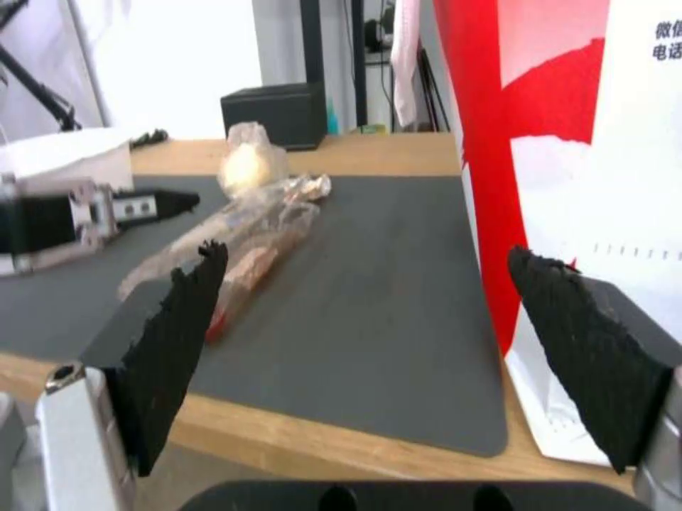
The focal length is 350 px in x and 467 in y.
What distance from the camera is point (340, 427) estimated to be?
0.23 meters

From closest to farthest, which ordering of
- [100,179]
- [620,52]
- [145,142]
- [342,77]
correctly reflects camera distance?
1. [620,52]
2. [100,179]
3. [145,142]
4. [342,77]

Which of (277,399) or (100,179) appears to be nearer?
(277,399)

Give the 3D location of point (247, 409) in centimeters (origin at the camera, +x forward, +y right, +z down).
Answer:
(25.2, -6.9, 8.4)

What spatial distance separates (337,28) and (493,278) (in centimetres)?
132.0

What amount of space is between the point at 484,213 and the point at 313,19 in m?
0.82

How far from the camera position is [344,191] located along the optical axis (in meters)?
0.53

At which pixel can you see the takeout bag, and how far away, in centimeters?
[568,141], 15.7 centimeters

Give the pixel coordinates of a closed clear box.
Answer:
[242,242]

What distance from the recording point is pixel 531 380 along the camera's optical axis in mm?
207

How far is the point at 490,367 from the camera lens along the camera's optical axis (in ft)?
0.85

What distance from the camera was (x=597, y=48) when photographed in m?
0.14

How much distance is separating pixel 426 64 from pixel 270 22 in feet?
6.88

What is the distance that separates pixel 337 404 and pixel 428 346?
0.08 m

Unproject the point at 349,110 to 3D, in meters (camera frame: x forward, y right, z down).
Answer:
(1.499, 0.029, -0.476)

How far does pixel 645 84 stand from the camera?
13.8cm

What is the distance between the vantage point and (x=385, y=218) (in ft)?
1.48

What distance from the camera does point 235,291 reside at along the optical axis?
325 mm

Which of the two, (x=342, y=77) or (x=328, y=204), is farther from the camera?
(x=342, y=77)
